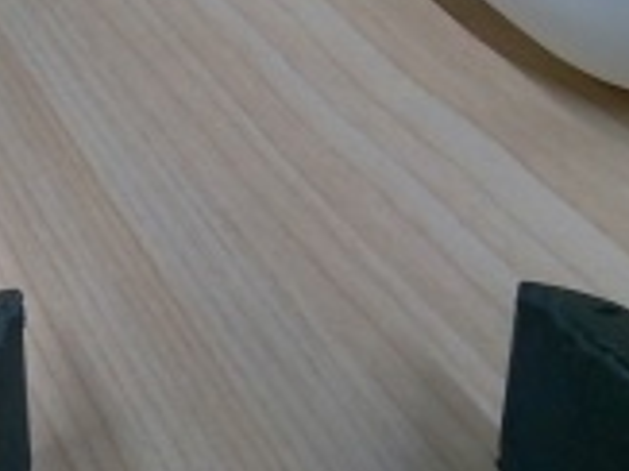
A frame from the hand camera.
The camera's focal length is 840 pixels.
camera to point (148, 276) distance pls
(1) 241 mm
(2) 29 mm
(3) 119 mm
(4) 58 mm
3
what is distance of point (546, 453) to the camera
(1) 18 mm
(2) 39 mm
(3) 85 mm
3
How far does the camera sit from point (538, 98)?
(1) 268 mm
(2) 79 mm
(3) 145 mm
3
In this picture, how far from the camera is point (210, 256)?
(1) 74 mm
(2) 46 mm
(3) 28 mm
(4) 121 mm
4
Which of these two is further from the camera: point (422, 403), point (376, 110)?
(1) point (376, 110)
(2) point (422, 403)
1
